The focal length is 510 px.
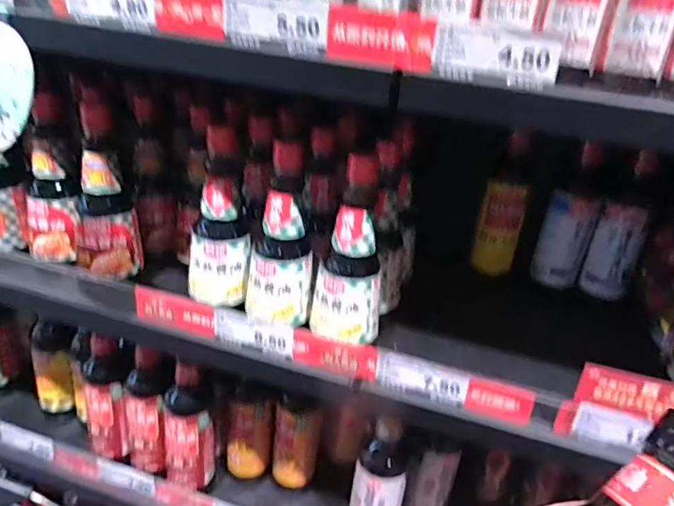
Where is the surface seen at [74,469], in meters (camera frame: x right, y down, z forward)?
(-0.373, 0.307, 0.732)

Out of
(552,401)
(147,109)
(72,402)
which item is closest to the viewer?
(552,401)

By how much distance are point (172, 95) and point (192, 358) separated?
35.6 cm

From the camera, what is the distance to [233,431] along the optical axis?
2.297ft

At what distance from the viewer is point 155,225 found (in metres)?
0.666

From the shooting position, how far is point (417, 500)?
0.670 metres

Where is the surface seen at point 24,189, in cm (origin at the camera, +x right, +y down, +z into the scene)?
(-37.1, -7.6, 61.5)

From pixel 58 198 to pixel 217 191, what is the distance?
0.736 feet

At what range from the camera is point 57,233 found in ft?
1.981

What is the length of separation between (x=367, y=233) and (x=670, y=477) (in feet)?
1.032

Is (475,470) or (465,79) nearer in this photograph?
(465,79)

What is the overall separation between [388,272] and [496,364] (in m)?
0.159

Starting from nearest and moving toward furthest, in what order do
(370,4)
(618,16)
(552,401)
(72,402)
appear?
(618,16), (370,4), (552,401), (72,402)

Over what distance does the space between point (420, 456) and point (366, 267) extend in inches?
11.01

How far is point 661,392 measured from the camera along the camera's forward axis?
42.3cm

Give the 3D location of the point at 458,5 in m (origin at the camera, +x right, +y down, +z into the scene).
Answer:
(0.090, -0.183, 0.372)

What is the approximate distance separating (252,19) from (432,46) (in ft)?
0.482

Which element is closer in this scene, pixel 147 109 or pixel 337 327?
pixel 337 327

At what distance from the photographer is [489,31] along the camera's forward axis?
0.361m

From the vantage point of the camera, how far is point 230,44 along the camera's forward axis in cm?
42.3

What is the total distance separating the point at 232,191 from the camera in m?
0.537

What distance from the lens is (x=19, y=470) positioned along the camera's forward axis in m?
0.746

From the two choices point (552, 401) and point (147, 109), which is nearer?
point (552, 401)
